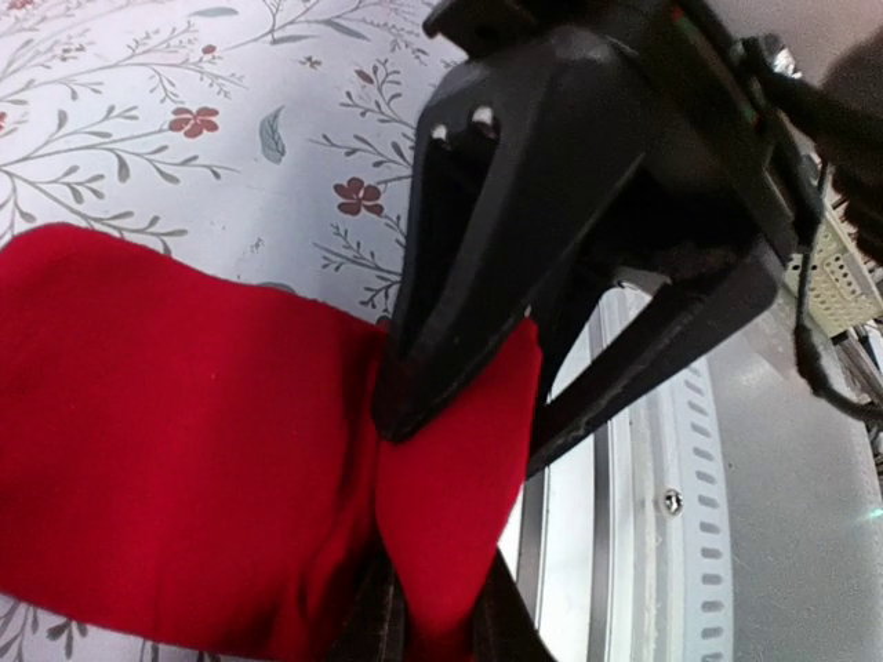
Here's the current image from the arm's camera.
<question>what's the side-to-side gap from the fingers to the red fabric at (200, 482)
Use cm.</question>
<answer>Left by 4.9 centimetres.</answer>
